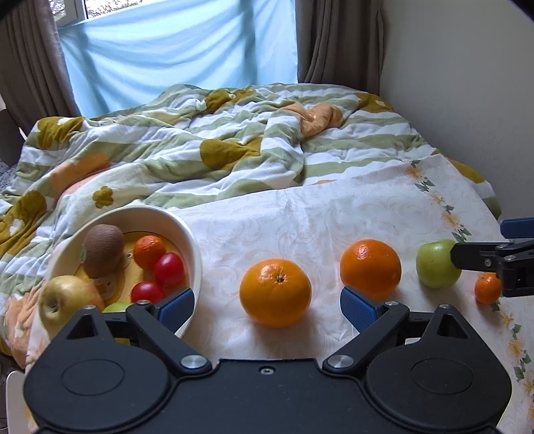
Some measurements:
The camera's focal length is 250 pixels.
> I'm wondering whether the orange at (275, 292) is less wide than 40 mm. Write 1 for yes and 0 for no.
0
> The yellow apple at (68, 300) or the white cloth at (300, 220), which one's closer?
yellow apple
> Would you say the cream bowl at (195, 254) or the orange at (275, 292) is farther from the camera?
cream bowl
> How far away does the brown kiwi at (102, 245) sit from the point where this was shot, in millimetres?
213
